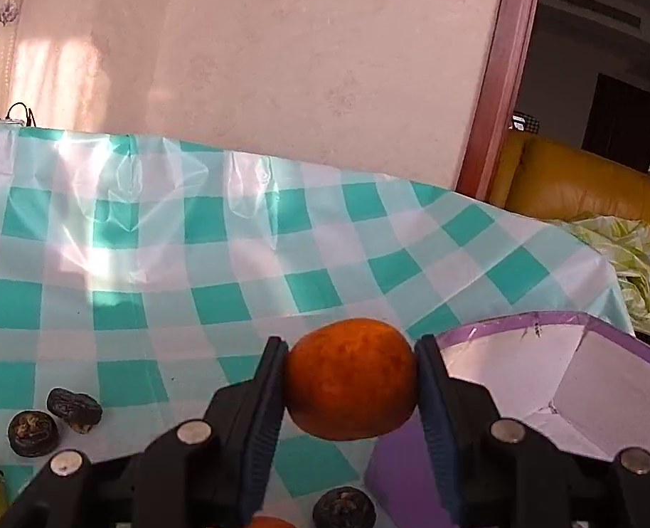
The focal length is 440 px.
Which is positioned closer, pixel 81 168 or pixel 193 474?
pixel 193 474

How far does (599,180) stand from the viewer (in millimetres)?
1246

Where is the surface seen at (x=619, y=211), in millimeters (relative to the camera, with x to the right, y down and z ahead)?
(969, -163, 1206)

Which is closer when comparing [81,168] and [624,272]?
[81,168]

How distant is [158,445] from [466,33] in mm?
860

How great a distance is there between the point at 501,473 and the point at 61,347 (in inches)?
15.43

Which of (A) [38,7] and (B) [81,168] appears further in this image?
(A) [38,7]

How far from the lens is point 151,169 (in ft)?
1.574

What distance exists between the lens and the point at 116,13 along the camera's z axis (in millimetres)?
788

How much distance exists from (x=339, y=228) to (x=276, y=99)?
45.9 centimetres

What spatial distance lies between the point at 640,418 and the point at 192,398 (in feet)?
1.329

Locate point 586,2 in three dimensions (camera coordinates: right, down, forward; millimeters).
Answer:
(2524, -2538, 3156)

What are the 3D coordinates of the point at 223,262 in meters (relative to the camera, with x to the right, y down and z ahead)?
(-0.121, -0.002, 0.514)

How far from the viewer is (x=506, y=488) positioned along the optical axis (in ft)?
0.219

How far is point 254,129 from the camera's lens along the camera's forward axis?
93.5 cm

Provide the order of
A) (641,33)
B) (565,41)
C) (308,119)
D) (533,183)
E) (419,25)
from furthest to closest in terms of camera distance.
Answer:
(565,41), (641,33), (533,183), (308,119), (419,25)

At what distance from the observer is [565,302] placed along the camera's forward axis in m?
0.424

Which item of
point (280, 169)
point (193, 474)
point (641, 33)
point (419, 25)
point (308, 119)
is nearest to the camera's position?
point (193, 474)

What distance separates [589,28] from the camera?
3.427 metres

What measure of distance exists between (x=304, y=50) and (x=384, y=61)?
17.7cm

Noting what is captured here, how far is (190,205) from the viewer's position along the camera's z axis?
506mm

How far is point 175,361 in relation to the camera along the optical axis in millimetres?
380

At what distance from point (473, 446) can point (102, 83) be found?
1034mm
